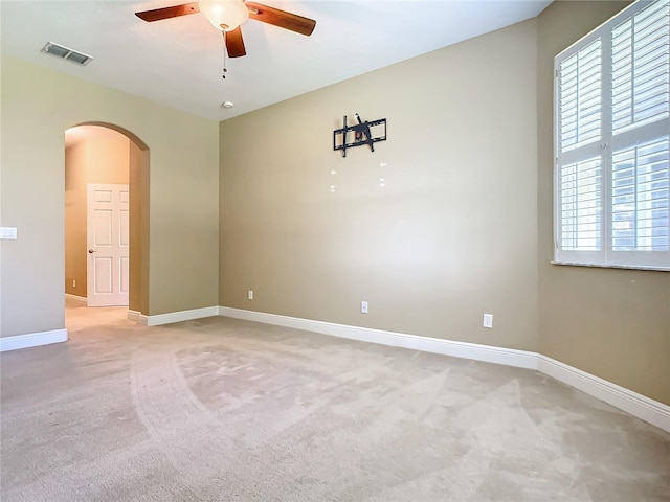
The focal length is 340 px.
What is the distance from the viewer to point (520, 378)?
264 centimetres

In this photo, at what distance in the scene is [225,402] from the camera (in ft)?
7.25

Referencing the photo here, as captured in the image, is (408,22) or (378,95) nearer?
(408,22)

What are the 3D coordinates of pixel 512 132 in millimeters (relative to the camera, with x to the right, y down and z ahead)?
(1495, -1001, 2902)

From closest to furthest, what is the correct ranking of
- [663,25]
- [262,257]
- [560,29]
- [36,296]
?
1. [663,25]
2. [560,29]
3. [36,296]
4. [262,257]

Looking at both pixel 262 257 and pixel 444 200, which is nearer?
pixel 444 200

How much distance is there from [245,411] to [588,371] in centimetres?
232

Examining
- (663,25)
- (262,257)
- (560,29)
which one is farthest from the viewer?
(262,257)

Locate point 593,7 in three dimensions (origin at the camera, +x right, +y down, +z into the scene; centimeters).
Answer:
(175, -165, 234)

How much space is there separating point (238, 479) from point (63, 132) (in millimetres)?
4078

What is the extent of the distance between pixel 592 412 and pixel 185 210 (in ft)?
15.9

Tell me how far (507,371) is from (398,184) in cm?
196

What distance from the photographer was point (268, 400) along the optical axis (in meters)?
2.24

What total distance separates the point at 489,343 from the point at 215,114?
4515mm

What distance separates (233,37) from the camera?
248cm

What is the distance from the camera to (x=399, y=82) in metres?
3.51

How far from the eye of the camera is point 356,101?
381 cm

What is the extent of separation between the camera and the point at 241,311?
16.1ft

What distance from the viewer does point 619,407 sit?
2137 millimetres

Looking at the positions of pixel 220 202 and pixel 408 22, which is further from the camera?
pixel 220 202

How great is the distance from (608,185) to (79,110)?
500 centimetres

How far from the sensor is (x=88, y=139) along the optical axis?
6.20 meters

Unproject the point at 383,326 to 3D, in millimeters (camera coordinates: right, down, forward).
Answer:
(510, 795, 3609)
